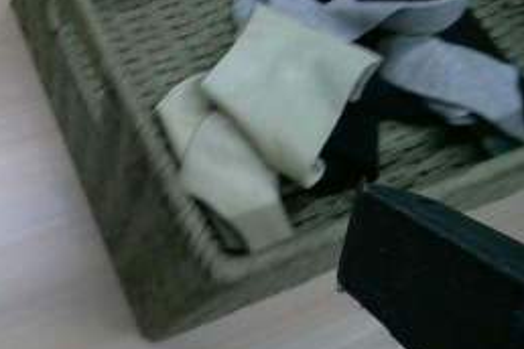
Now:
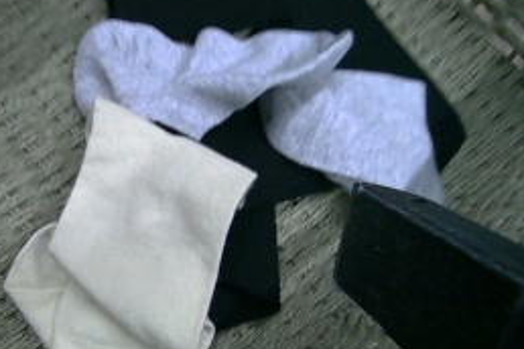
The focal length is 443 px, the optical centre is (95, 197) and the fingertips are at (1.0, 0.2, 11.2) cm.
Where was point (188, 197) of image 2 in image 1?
[324, 62]
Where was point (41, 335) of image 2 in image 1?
[179, 144]
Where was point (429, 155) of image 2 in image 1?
[518, 107]
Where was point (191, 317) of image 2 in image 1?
[313, 139]
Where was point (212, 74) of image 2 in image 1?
[348, 6]
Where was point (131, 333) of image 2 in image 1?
[258, 148]
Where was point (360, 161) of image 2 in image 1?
[461, 90]
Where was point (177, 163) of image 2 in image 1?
[317, 44]
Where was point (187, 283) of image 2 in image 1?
[314, 116]
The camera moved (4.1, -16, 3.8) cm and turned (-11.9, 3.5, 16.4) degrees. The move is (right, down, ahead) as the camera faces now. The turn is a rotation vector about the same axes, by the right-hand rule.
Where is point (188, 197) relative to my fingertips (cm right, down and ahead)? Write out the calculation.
Match in image 1: (324, 62)
Lens distortion: small
Without the rotation = (324, 62) rotated by (11.9, -3.5, -16.4) degrees = (249, -103)
Shift in y = -103 - 197 = -300 px
Pixels from centre = -103 - 197 = -300 px
Depth = (focal length × move down - pixels from centre × move ahead) / shift = (443 × (-16) - (-300) × 3.8) / (-300) = (-7088 - (-1140)) / (-300) = -5948 / (-300) = 19.8 cm
Right of the camera = (x - centre x) × depth / focal length = (188 - 95) × 19.8 / 443 = 4.2 cm
Down from the camera = (y - centre y) × depth / focal length = (197 - 197) × 19.8 / 443 = 0.0 cm
Offset = (right, down, depth) - fingertips = (4.2, 0.0, 19.8) - (1.0, 0.2, 11.2) = (3.2, -0.2, 8.6) cm
Between the fingers? no
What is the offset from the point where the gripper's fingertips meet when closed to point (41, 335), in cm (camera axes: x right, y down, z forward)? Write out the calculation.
Match in image 1: (179, 144)
Lens distortion: small
Without the rotation = (179, 144) rotated by (11.9, -3.5, -16.4) degrees = (123, 30)
Shift in y = 30 - 335 = -305 px
Pixels from centre = 30 - 197 = -167 px
Depth = (focal length × move down - pixels from centre × move ahead) / shift = (443 × (-16) - (-167) × 3.8) / (-305) = (-7088 - (-634.6)) / (-305) = -6453.4 / (-305) = 21.2 cm
Right of the camera = (x - centre x) × depth / focal length = (41 - 95) × 21.2 / 443 = -2.6 cm
Down from the camera = (y - centre y) × depth / focal length = (335 - 197) × 21.2 / 443 = 6.6 cm
Offset = (right, down, depth) - fingertips = (-2.6, 6.6, 21.2) - (1.0, 0.2, 11.2) = (-3.6, 6.4, 10.0) cm
Between the fingers? no
